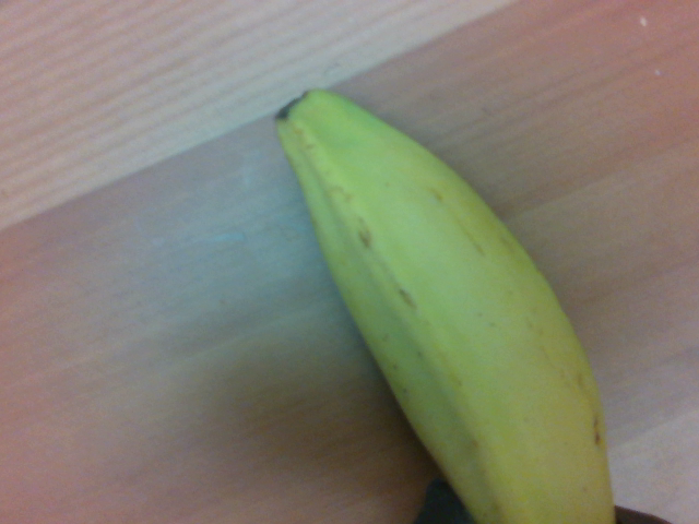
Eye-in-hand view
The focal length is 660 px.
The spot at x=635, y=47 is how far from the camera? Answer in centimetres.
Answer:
Its depth is about 11.8 centimetres.
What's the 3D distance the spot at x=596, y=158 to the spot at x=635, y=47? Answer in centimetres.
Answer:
~2.0 centimetres
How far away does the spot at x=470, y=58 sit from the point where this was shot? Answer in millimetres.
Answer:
Somewhere near 117 millimetres.
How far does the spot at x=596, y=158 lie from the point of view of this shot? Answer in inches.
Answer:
I'd estimate 4.7 inches.
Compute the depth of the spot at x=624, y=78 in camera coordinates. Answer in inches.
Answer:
Close to 4.7 inches.
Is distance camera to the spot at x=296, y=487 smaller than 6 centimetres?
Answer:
nope
